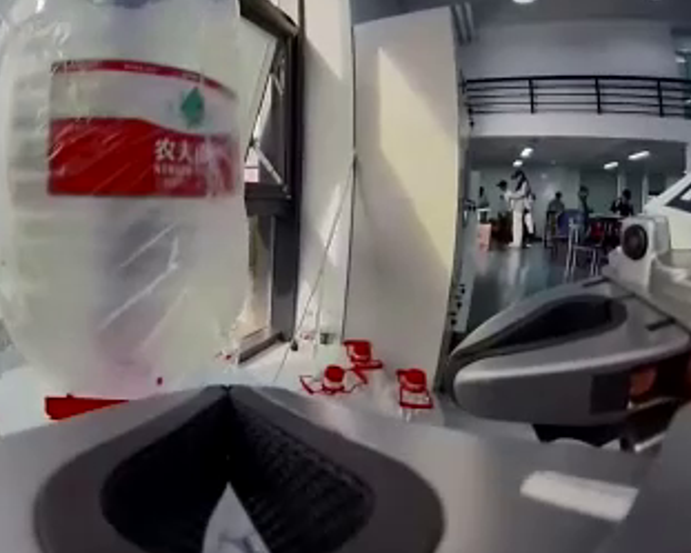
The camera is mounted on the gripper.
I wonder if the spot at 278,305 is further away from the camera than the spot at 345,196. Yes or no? Yes.
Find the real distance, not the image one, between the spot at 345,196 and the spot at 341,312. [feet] 1.7
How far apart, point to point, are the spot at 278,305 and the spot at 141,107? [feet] 4.9
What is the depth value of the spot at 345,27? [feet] 4.2
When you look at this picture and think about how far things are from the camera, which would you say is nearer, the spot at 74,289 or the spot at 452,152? spot at 74,289
